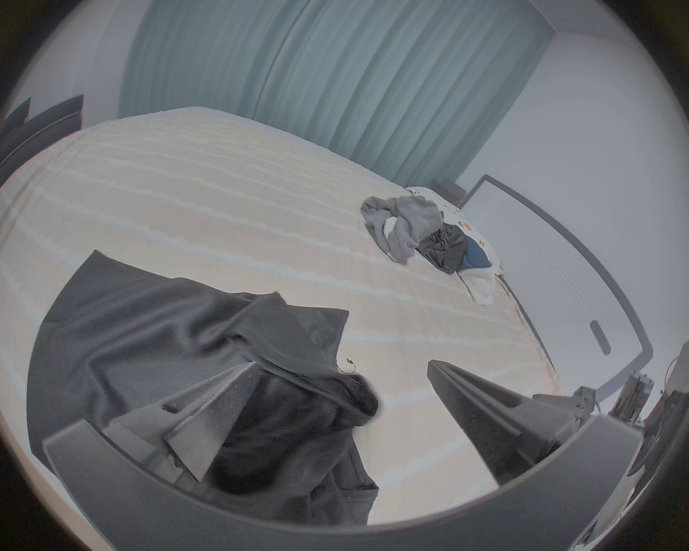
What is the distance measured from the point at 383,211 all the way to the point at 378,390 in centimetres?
39.2

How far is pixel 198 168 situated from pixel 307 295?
1.156 feet

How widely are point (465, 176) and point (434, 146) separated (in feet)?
1.208

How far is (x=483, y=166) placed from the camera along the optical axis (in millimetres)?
1123

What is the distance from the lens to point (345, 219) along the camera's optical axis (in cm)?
40.1

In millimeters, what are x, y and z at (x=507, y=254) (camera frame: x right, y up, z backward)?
(928, 124, -841)

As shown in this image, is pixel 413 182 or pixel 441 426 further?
pixel 413 182

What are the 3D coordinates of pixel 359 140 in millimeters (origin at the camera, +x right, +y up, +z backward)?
(113, 995, -1180)

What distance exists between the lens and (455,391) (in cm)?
6.4

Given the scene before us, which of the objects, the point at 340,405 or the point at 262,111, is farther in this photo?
the point at 262,111

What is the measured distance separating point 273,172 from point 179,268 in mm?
351

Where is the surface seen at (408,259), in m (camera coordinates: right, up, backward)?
(0.151, 0.038, -0.421)

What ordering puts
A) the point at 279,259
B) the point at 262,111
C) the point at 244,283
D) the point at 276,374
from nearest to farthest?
the point at 276,374 < the point at 244,283 < the point at 279,259 < the point at 262,111

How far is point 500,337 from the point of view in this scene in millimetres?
408

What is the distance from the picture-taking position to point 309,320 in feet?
0.602

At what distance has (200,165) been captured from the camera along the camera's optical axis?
0.943ft

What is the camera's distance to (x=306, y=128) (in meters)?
1.102

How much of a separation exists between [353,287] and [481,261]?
44.1 cm

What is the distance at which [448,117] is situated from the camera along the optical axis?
101.8cm

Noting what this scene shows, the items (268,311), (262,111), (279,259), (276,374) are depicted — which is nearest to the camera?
(276,374)

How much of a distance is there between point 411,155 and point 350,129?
52.9 cm

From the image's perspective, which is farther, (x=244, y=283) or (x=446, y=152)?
(x=446, y=152)

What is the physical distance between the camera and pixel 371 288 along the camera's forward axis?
0.283m
